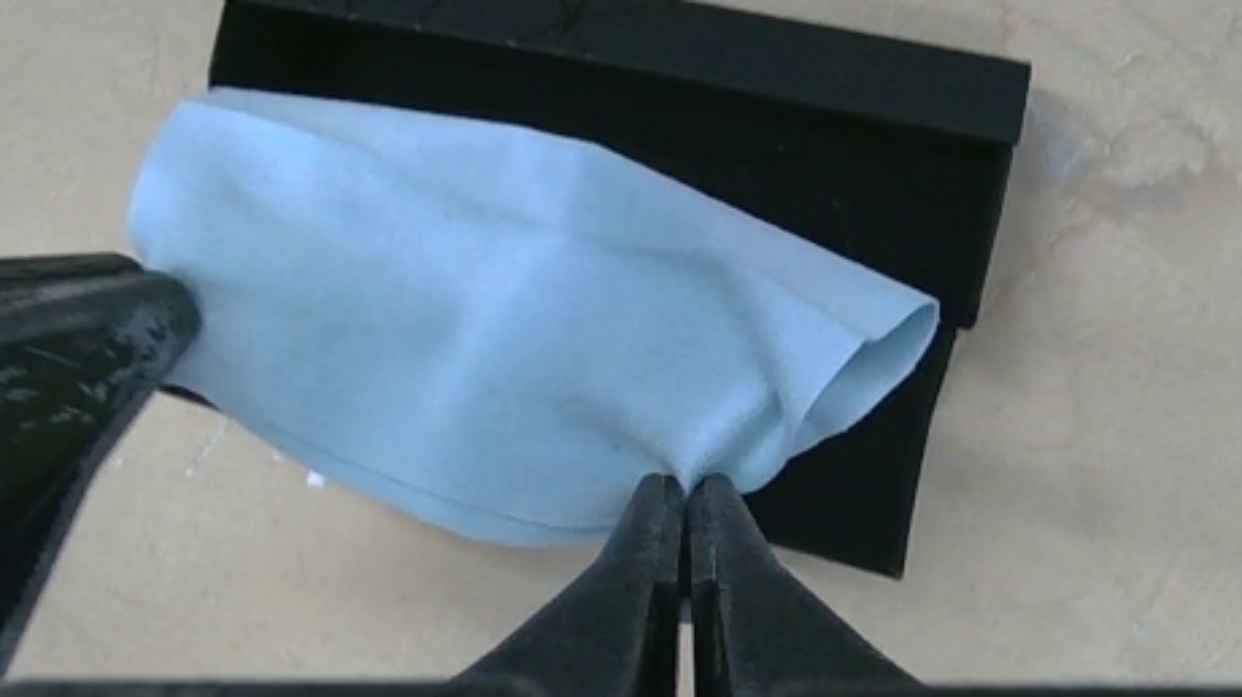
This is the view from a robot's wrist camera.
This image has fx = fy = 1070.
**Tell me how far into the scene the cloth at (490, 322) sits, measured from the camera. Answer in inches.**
Somewhere near 6.6in.

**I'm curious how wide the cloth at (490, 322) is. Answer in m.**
0.067m

